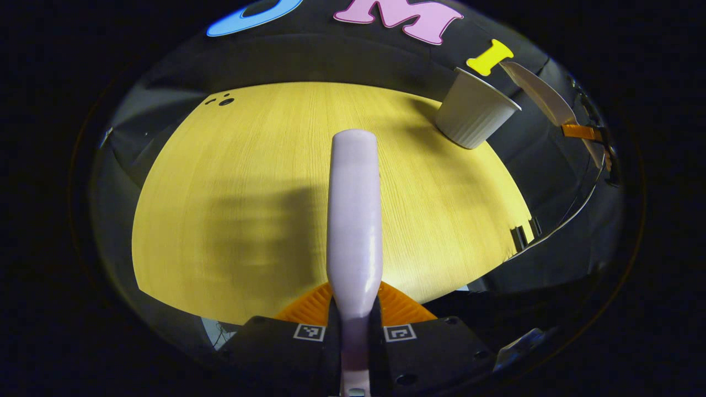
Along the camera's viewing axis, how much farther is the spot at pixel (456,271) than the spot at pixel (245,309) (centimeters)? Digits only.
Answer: 9.5
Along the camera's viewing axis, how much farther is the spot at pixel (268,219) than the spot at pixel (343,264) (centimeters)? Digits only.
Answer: 14.1
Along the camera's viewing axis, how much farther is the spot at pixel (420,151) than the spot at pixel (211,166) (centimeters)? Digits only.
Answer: 14.0
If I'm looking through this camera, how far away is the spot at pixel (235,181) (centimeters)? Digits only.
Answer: 26.0
